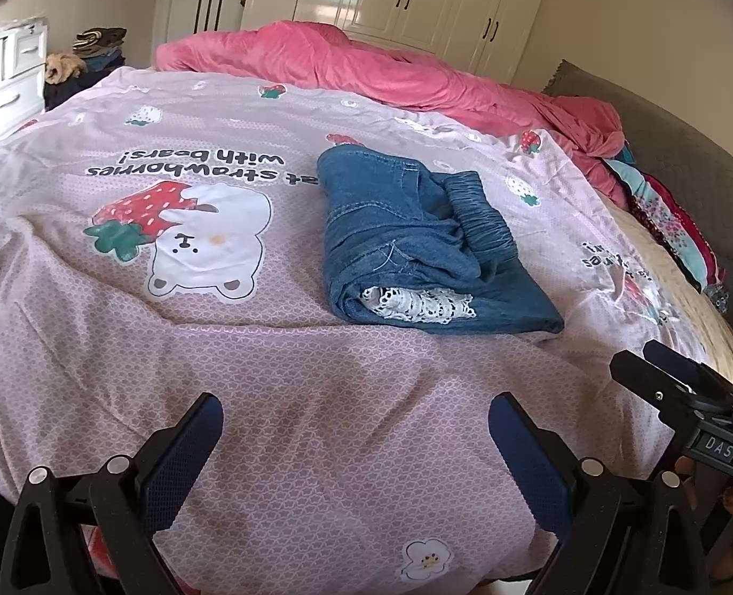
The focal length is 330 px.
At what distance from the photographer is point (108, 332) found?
0.450 feet

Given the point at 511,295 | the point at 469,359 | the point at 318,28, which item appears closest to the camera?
the point at 469,359

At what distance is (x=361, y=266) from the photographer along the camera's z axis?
0.17 m

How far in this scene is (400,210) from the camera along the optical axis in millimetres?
204

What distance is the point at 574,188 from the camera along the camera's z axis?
0.56m

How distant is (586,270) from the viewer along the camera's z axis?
1.189ft

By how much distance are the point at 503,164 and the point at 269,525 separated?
0.67 meters

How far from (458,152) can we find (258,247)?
0.45m

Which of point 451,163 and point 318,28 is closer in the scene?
point 451,163

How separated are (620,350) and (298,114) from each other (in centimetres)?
53.2

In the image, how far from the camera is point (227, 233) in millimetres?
218

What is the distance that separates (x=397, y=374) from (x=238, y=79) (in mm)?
654

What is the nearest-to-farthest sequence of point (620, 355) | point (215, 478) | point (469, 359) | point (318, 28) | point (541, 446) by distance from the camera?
point (541, 446), point (215, 478), point (620, 355), point (469, 359), point (318, 28)

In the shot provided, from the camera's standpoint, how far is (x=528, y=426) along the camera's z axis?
0.275 feet

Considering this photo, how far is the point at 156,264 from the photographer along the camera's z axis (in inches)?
7.01

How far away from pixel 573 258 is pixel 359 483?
398mm

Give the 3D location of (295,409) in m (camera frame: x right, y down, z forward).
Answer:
(-0.033, 0.052, 0.145)

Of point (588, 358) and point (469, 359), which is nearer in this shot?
point (469, 359)

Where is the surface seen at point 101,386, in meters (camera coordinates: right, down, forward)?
(-0.130, 0.043, 0.119)

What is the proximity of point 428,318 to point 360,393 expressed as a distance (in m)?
0.06

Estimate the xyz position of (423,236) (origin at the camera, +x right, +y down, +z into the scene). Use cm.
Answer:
(3.2, -3.4, 17.8)

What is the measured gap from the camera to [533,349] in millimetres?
200

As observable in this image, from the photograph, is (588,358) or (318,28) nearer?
(588,358)
